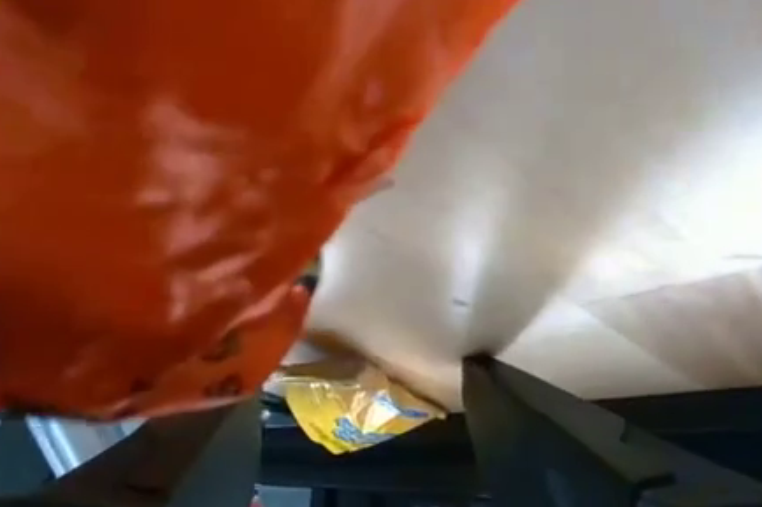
Operator: Suppose the orange wrapper seen at (102, 174) and the yellow wrapper seen at (355, 411) traded spots. Would the orange wrapper seen at (102, 174) then be farther from the camera than the yellow wrapper seen at (355, 411)?
Robot: yes
Operator: Would cropping away the right half of this picture keep the orange wrapper seen at (102, 174) in view?
Robot: yes
Operator: Would a line sliding down from the top of the photo reach the orange wrapper seen at (102, 174) before the yellow wrapper seen at (355, 411)?
Robot: yes
Operator: Relative to the yellow wrapper seen at (355, 411), does the orange wrapper seen at (102, 174) belong to the foreground or the background of the shot?
Robot: the foreground
